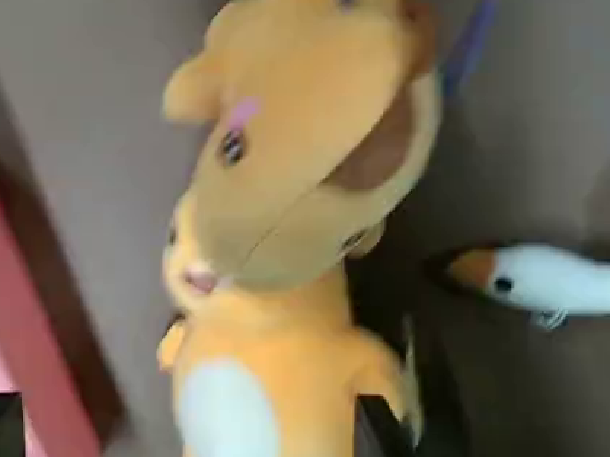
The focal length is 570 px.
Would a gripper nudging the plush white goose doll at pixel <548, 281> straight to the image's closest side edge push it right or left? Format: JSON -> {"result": "right"}
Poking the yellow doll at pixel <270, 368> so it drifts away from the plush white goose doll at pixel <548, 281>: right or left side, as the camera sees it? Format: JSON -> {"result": "right"}
